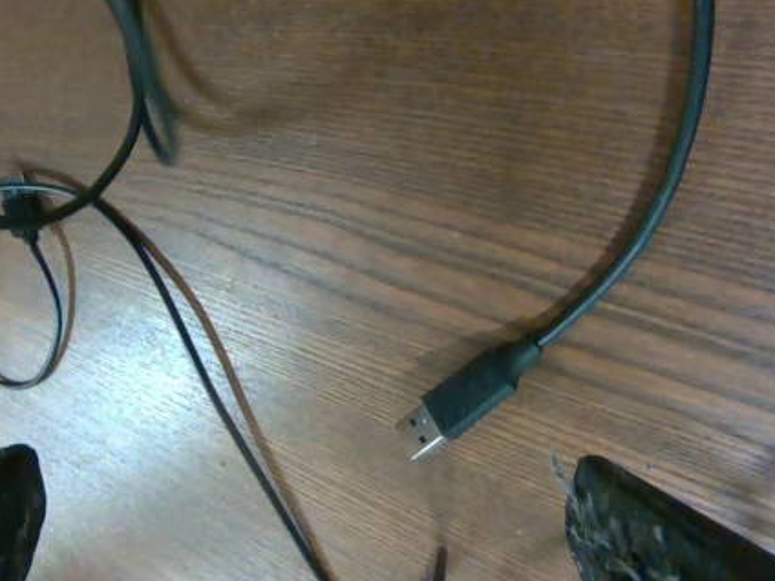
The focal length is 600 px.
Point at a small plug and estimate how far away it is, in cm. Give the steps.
Position in the image: (472, 391)
Opposite edges: (453, 373), (484, 414)
Size in the image = √((484 − 453)² + (414 − 373)²) = 51 px
Physical size ≈ 1.5 cm
Distance = focal length × physical size / size in the image = 600 × 1.5 / 51 = 17.6 cm
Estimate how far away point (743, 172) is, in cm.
13.5
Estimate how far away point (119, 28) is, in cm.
23.2
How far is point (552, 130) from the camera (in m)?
0.155
